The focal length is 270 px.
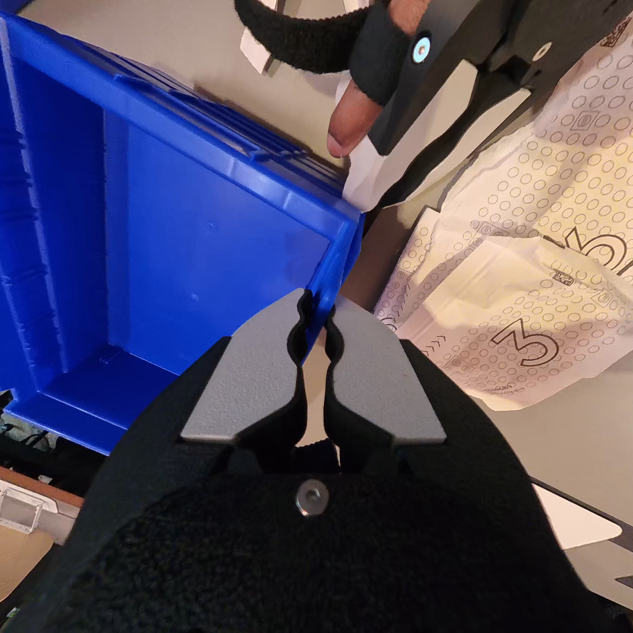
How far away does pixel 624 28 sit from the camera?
5.38 inches

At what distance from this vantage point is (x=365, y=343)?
0.092 metres

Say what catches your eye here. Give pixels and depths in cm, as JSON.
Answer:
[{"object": "grey table", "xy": [548, 462], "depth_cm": 33.4}, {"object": "blue plastic bin", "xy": [205, 239], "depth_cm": 23.6}]

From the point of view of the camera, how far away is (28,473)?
112.0 cm

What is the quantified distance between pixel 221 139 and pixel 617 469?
1.719ft

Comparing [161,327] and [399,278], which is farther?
[161,327]

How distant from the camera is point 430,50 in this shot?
0.087 m

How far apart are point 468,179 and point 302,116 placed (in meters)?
0.160

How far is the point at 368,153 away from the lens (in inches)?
5.04

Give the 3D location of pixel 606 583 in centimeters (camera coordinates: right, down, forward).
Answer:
(51.7, 47.6, 47.4)

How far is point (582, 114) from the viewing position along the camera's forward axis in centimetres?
15.3

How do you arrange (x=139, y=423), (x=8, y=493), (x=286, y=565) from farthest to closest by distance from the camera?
(x=8, y=493) → (x=139, y=423) → (x=286, y=565)

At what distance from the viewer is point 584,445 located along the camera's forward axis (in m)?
0.307

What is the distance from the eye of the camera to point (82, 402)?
27.3 centimetres

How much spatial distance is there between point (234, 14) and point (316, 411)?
40.6 centimetres

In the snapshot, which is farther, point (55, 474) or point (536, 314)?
point (55, 474)

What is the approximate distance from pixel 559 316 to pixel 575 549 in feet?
1.733

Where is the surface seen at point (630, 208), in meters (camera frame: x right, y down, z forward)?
(0.185, -0.063, 0.156)
